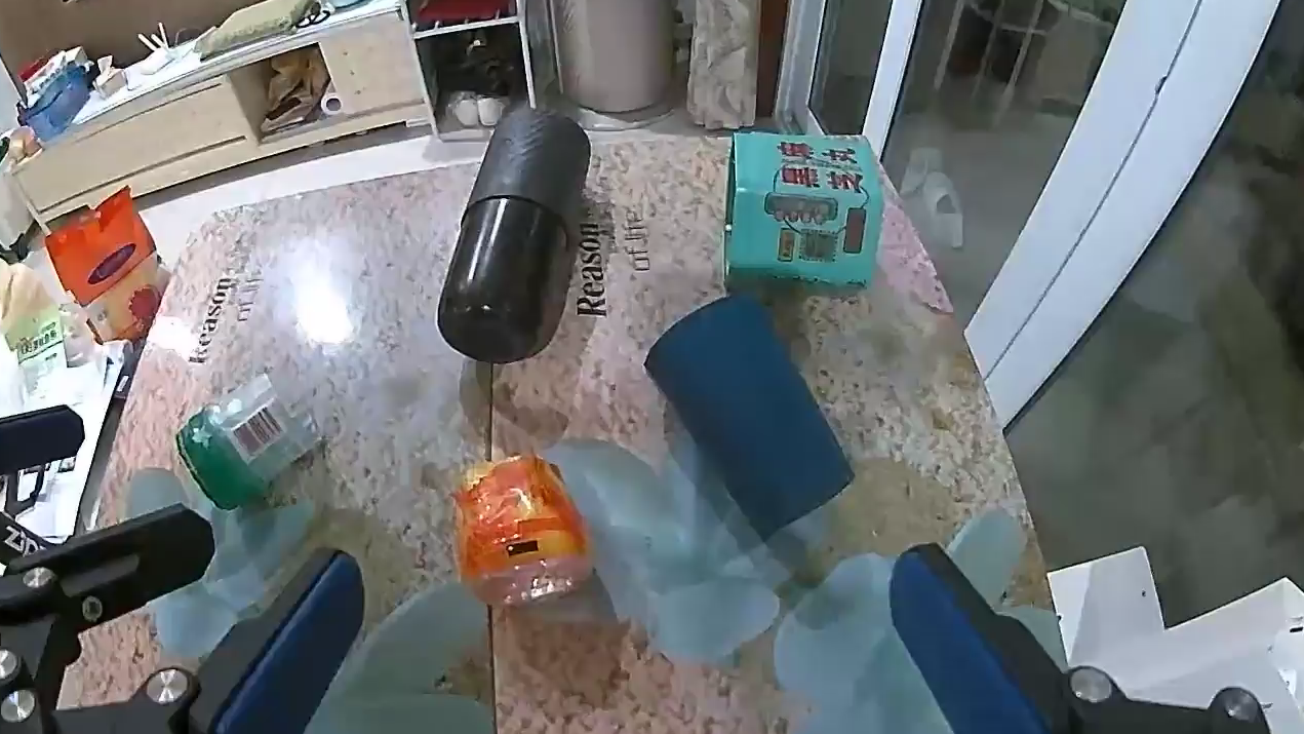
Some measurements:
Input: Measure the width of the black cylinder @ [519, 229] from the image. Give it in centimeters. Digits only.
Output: 7.7
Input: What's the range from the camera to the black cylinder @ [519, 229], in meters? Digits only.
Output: 0.377
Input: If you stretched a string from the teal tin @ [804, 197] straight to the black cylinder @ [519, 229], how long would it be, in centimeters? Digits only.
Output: 17.3
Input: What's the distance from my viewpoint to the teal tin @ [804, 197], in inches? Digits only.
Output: 13.7
